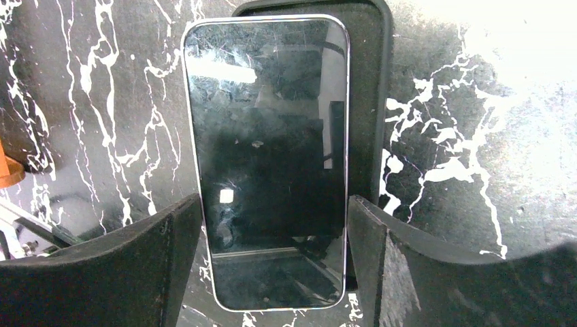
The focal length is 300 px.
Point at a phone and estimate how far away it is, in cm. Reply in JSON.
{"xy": [265, 65], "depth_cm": 12.5}
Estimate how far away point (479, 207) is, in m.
0.131
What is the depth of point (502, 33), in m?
0.107
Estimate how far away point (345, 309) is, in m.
0.185
